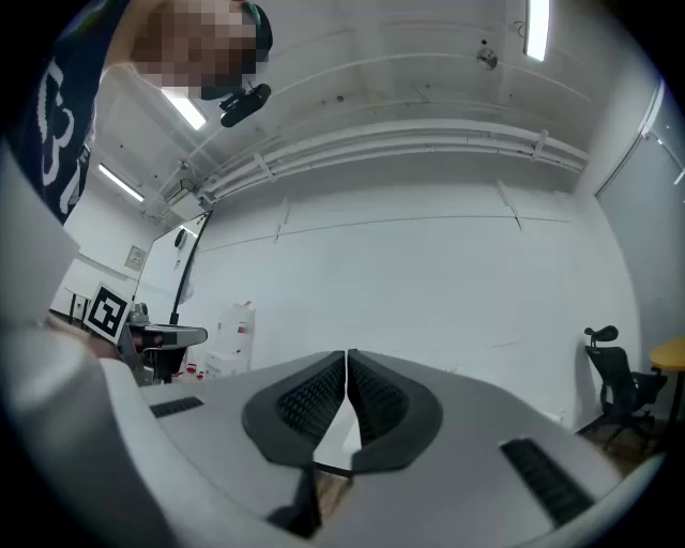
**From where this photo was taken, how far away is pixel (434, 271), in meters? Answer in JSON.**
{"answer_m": 1.135}

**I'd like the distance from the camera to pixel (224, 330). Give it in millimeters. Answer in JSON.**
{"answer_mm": 1200}

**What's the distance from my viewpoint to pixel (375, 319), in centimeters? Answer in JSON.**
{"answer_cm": 113.4}

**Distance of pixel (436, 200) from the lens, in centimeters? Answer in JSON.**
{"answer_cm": 135.9}

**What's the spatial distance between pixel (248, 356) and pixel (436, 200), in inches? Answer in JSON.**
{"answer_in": 90.4}

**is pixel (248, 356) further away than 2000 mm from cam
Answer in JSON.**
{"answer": false}

